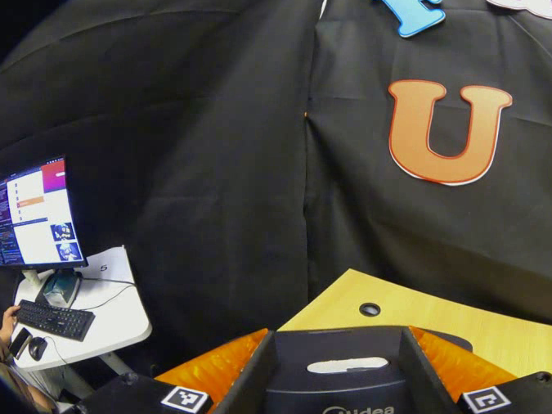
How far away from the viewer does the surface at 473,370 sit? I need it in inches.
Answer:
The camera is 2.5 inches from the surface at 473,370.
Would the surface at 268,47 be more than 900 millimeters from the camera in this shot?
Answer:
No
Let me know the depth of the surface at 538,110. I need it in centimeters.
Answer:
27.6 centimeters.
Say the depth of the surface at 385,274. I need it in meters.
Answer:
Estimated at 0.677 meters.
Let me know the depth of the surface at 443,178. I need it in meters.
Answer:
About 0.484 meters.
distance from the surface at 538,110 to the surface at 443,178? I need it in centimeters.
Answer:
They're about 29.0 centimeters apart.
